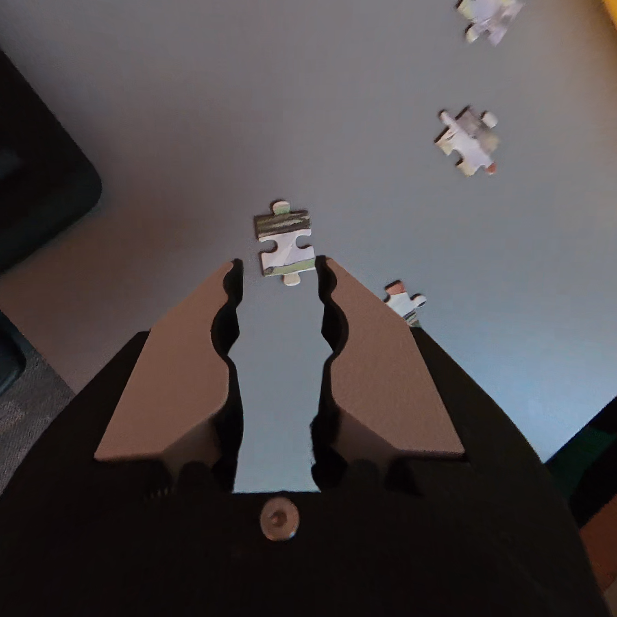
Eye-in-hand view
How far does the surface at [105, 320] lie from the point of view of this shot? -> 7in
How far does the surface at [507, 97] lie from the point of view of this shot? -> 8in
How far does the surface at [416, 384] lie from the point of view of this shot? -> 3in
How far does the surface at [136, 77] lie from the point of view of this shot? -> 6in
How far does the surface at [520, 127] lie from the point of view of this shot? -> 9in
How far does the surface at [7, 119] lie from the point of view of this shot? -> 5in
